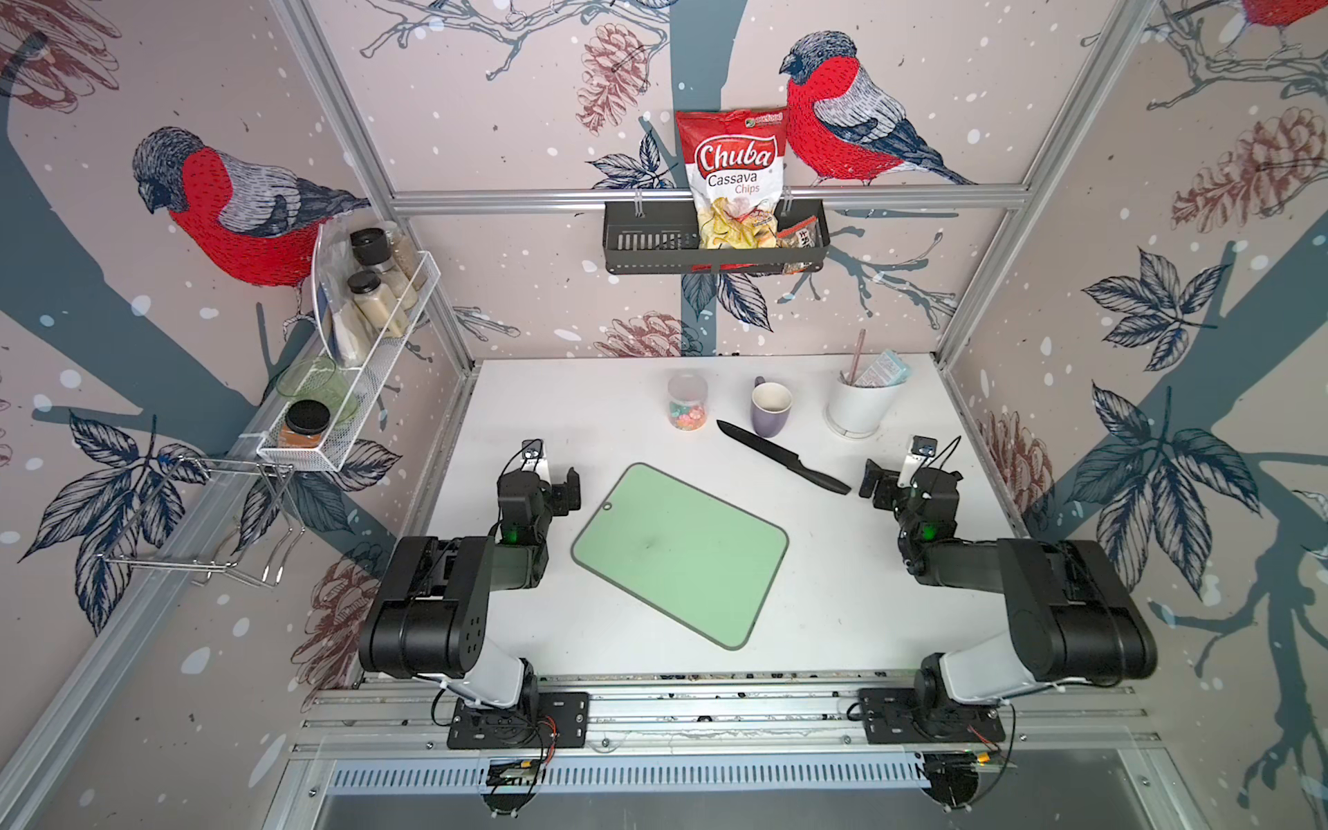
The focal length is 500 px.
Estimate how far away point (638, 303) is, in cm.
117.4
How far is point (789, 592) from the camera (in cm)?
86.7
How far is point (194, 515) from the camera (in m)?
0.57
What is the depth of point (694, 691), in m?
0.78
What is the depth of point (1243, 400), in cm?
61.3
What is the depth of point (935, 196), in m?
0.94
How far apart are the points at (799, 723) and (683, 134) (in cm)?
92.4
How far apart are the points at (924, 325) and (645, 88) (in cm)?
82.9
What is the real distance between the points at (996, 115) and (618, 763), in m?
1.20
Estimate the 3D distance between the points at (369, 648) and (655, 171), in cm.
85.0
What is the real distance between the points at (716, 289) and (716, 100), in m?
0.39
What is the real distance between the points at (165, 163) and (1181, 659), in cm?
141.9
